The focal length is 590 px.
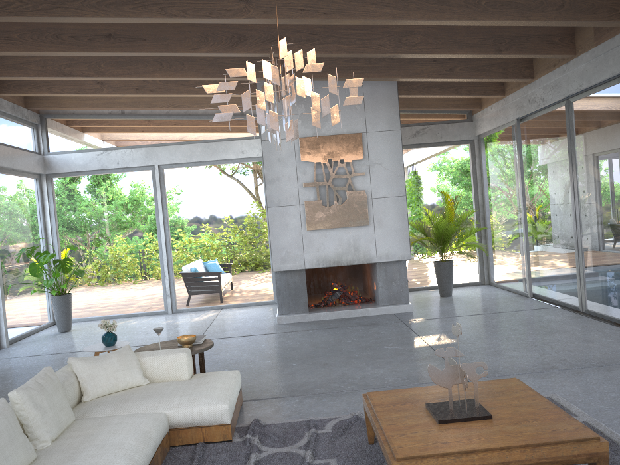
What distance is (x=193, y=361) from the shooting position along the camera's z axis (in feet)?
16.9

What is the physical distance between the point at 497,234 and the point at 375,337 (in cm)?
412

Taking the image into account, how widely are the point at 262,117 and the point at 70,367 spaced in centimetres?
276

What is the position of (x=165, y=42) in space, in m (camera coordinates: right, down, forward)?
(-1.64, -2.15, 6.70)

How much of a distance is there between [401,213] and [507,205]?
214 cm

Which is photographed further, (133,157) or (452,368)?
(133,157)

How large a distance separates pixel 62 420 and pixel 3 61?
5.91 m

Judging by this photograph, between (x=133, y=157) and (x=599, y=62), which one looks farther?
(x=133, y=157)

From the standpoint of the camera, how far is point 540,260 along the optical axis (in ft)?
28.6

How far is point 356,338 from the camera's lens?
7.16 meters

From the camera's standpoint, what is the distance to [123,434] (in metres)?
3.53

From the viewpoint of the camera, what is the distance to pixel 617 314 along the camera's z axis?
6.76m

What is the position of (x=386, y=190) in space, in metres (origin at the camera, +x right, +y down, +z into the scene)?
(1.12, -0.62, 8.62)

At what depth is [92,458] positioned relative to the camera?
320cm

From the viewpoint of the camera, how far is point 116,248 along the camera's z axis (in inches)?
418

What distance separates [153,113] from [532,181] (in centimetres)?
655

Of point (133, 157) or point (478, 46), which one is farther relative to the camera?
point (133, 157)

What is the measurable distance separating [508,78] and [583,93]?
1.21 m

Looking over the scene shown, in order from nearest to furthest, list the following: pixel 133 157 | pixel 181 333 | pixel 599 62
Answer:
1. pixel 599 62
2. pixel 181 333
3. pixel 133 157

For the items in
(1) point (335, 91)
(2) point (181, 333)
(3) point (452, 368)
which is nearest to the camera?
(1) point (335, 91)

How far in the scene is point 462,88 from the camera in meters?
9.10

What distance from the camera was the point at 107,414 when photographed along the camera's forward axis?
4085 mm

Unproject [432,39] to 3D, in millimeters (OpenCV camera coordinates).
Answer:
(1410, -2226, 6805)
